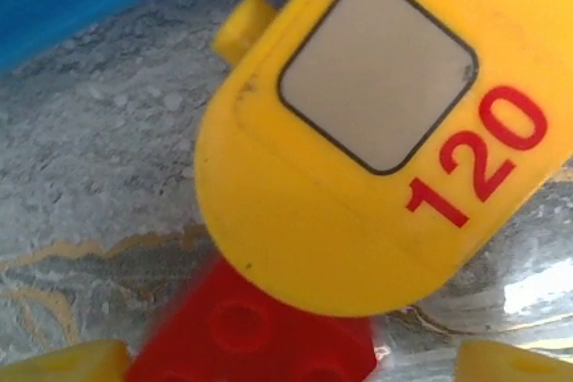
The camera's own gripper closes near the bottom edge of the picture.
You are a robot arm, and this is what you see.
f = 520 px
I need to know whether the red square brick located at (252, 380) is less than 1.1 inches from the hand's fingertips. yes
